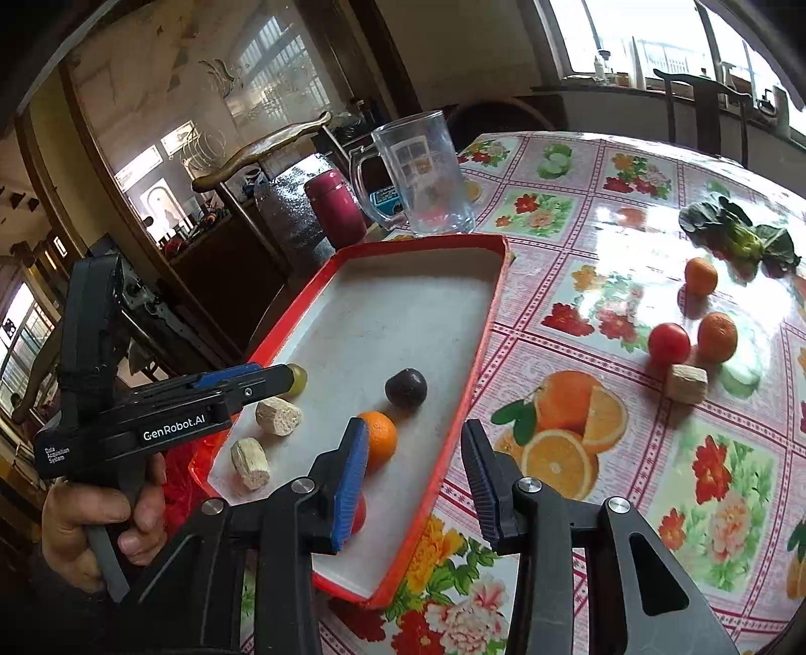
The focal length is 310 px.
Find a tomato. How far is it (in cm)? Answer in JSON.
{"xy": [670, 346], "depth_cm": 14.6}
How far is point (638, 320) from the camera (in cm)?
19.2
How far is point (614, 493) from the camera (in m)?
0.129
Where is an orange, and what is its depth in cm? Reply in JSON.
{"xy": [382, 428], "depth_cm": 17.6}
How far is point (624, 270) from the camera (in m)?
0.227
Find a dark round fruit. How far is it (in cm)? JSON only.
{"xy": [407, 387], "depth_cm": 20.0}
